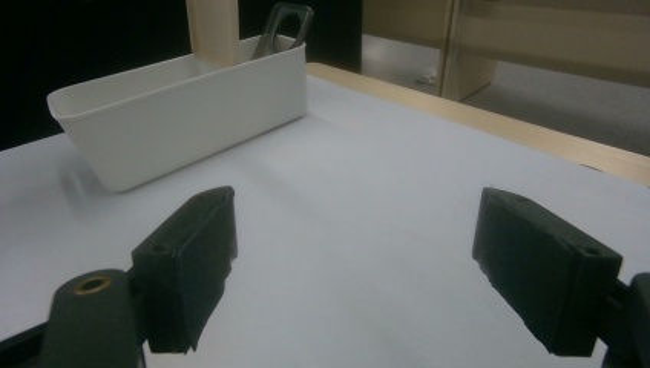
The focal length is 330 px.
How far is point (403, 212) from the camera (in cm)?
29.9
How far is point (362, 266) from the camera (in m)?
0.256
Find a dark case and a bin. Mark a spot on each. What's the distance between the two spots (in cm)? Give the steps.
Dark case: at (282, 25), depth ≈ 47.1 cm
Bin: at (184, 115), depth ≈ 35.0 cm
Gap across the image ≈ 17.7 cm
Depth gap = 47.1 − 35.0 = 12.1 cm
Total distance = √(gap across the image² + depth gap²) = √(17.7² + 12.1²) = 21.4 cm
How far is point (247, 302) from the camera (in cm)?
23.7
